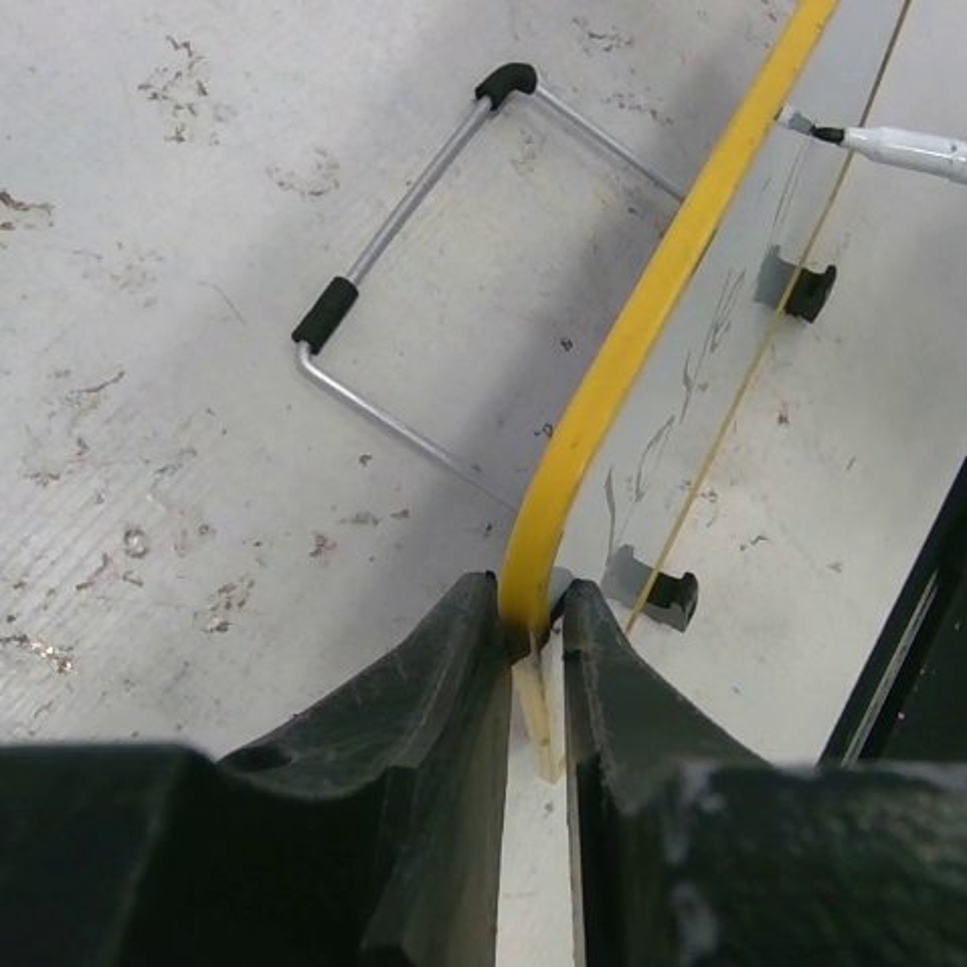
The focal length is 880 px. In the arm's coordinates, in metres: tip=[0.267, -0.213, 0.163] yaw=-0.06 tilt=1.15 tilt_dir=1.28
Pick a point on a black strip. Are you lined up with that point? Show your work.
Black strip: at (330, 308)
Going straight down, the gripper lands at: (331, 635)
Offset right in the picture ≈ -0.009 m
Offset up in the picture ≈ 0.109 m
Picture right, in the arm's axes = (cos(yaw), sin(yaw)) = (cos(-0.06), sin(-0.06)) = (0.998, -0.060)
Picture up, in the arm's axes = (-sin(yaw), cos(yaw)) = (0.060, 0.998)
Move = offset right × picture right + offset up × picture up = -0.009 × (0.998, -0.060) + 0.109 × (0.060, 0.998) = (-0.002, 0.109) m
Target = tip + move = (0.267, -0.213) + (-0.002, 0.109) = (0.265, -0.104) m
Distance to move = √((-0.002)² + 0.109²) = 0.109 m
Lined up (within 0.02 m)? 0.109 ≥ 0.02, so no
